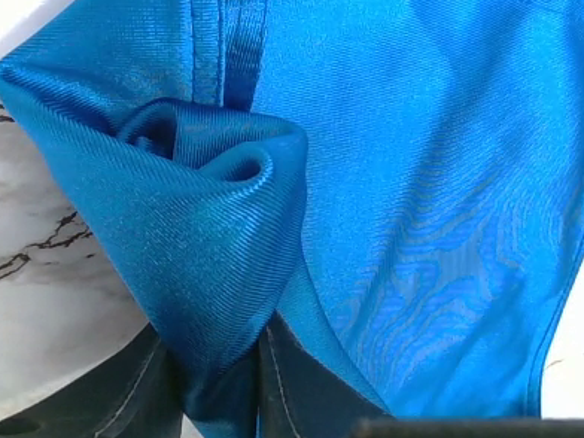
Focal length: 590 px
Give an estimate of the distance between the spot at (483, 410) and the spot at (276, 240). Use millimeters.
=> ~178 mm
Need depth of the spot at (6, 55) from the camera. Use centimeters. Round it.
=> ~10 cm
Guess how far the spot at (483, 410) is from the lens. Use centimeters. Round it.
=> ~26 cm
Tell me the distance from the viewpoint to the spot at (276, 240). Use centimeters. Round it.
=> ~12 cm
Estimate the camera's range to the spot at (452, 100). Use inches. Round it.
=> ~7 in
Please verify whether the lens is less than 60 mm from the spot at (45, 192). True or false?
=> false
